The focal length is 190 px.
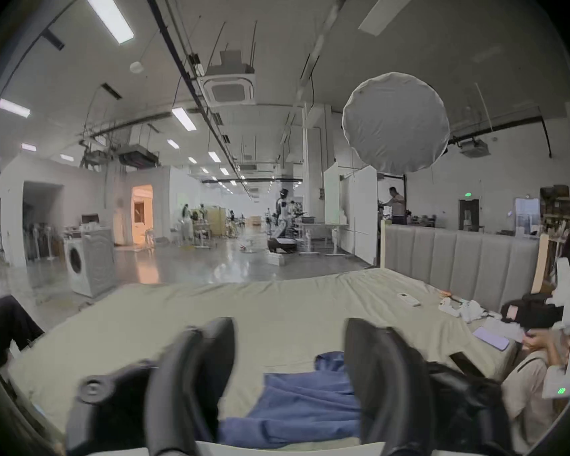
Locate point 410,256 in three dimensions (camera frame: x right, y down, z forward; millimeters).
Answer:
(842, 188, 1094)

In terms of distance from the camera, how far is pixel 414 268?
3.447 ft

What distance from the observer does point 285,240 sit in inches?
179.19

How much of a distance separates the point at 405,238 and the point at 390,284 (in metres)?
0.36

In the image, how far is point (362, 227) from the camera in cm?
342.9

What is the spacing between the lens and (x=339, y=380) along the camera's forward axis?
1.235 feet

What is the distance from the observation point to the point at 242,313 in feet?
2.63

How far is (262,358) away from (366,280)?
0.88 m

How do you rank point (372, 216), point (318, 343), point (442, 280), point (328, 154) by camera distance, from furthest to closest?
point (328, 154) > point (372, 216) > point (442, 280) > point (318, 343)

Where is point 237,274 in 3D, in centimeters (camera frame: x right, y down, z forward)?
(-79.7, 77.4, 305.5)

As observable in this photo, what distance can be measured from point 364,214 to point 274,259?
1896mm

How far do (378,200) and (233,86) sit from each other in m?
3.21

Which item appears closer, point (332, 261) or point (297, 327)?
point (297, 327)

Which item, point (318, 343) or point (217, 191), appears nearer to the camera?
point (318, 343)

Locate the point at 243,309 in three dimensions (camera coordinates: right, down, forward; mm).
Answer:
(-197, 384, 835)

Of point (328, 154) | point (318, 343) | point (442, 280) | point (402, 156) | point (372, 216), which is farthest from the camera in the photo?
point (328, 154)

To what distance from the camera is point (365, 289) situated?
3.251 feet

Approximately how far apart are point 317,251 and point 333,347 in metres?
4.20

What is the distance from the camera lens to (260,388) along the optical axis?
368mm

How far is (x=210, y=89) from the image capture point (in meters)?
2.67

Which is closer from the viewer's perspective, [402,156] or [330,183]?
[402,156]

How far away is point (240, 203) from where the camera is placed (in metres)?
7.35

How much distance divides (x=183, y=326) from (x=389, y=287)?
1097mm
